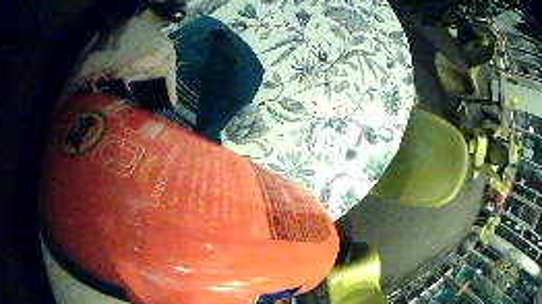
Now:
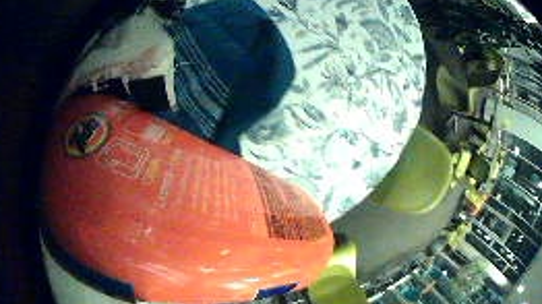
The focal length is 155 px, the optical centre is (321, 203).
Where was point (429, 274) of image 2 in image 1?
[462, 274]
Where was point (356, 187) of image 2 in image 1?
[357, 179]
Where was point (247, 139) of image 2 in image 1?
[226, 140]
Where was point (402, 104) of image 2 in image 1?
[390, 83]
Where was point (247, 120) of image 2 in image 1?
[221, 122]
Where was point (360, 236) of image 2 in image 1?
[382, 241]
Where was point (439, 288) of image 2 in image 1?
[473, 288]
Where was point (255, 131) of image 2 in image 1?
[232, 131]
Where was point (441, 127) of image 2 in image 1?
[451, 115]
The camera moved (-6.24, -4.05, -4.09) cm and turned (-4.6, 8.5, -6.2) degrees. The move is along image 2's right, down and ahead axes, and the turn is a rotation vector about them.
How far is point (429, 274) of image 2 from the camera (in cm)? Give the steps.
In image 1: (462, 274)
Lens distortion: too large to triangulate
Estimated depth: about 305.6 cm
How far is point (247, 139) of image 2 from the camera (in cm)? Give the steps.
In image 1: (226, 140)
Lens distortion: too large to triangulate
Estimated depth: about 26.2 cm
